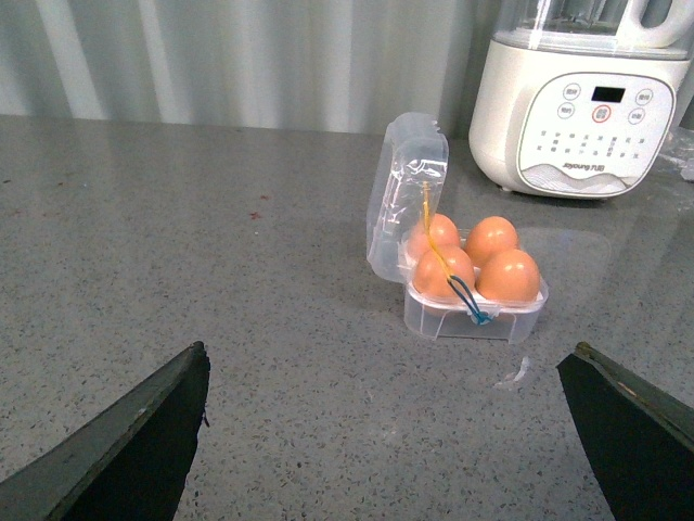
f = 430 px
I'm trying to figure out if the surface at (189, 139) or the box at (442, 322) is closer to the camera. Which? The box at (442, 322)
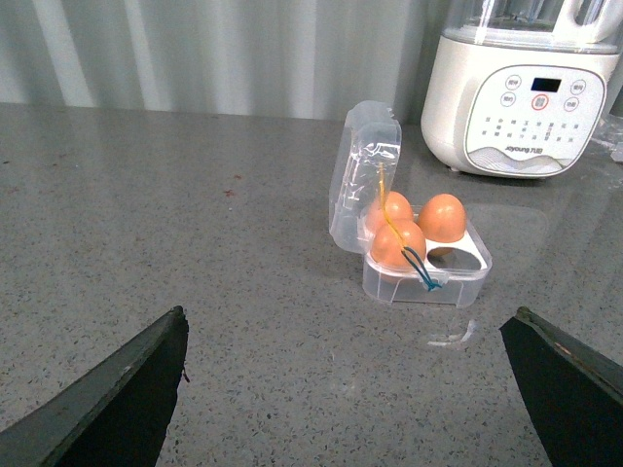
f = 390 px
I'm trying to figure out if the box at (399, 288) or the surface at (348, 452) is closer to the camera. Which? The surface at (348, 452)
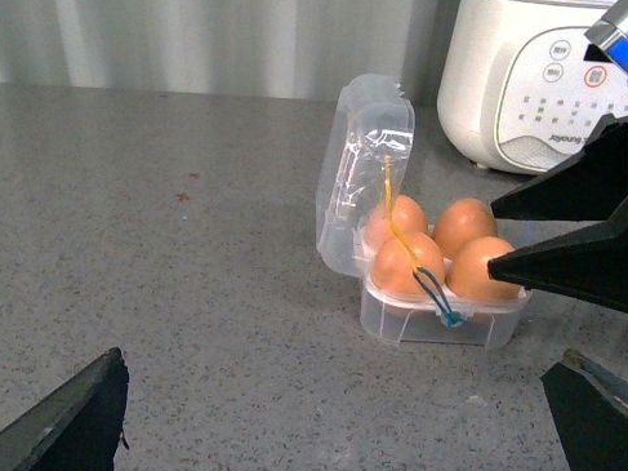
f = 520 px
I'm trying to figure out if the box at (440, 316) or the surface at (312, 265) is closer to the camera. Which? The box at (440, 316)
